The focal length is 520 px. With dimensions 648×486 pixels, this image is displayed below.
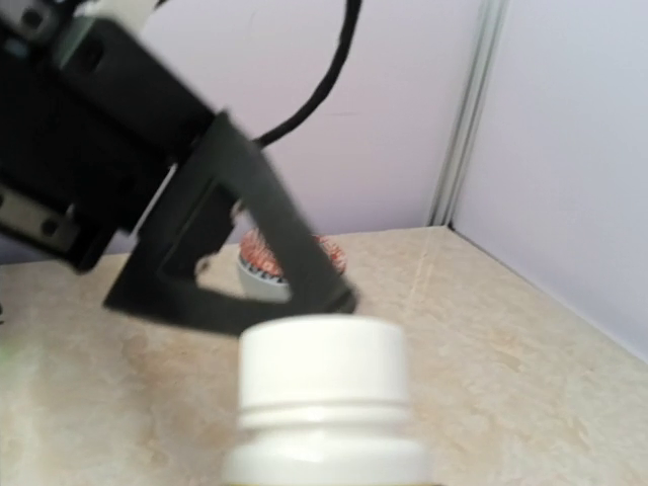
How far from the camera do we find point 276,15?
2.099 ft

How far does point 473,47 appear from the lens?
2.708 feet

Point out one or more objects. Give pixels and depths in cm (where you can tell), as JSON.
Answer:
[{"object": "bottle", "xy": [324, 410], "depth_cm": 6.8}, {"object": "bowl", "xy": [272, 263]}]

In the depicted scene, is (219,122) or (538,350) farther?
(538,350)

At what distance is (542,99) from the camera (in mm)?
752

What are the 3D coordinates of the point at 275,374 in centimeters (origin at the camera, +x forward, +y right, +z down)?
(7.3, -0.6, 1.9)

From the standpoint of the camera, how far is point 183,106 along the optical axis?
0.472 feet

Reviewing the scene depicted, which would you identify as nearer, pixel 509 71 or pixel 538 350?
pixel 538 350

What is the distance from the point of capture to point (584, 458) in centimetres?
43.3

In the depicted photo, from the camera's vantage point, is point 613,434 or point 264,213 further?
point 613,434

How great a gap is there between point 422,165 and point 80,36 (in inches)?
32.36

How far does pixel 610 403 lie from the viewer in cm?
51.3

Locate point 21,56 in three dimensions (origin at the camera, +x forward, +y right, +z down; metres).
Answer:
(0.114, -0.074, -0.047)

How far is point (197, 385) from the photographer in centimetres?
44.8

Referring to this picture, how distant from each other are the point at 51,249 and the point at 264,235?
0.069 m

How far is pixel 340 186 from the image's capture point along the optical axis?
0.823m

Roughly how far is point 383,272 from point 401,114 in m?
0.276

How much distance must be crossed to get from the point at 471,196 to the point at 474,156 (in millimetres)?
73
